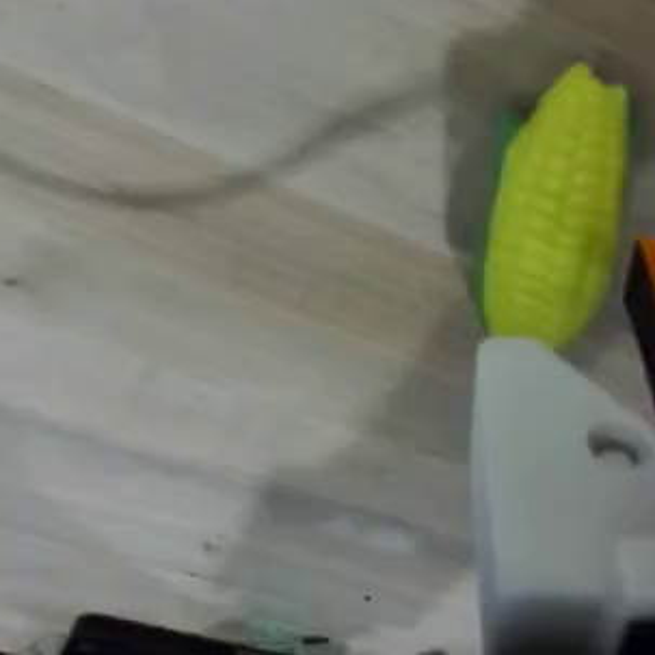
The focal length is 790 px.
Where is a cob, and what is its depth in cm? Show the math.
Pixel: (556, 204)
Opposite edges: (493, 194), (623, 215)
Span in pixels = sqrt((623 - 493)^2 + (215 - 194)^2) = 132 px
True span: about 3.2 cm
Distance = focal length * true span / span in pixels = 790 * 3.2 / 132 = 19.2 cm
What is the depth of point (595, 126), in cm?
18.2
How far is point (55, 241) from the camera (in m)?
0.22
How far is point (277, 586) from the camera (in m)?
0.32
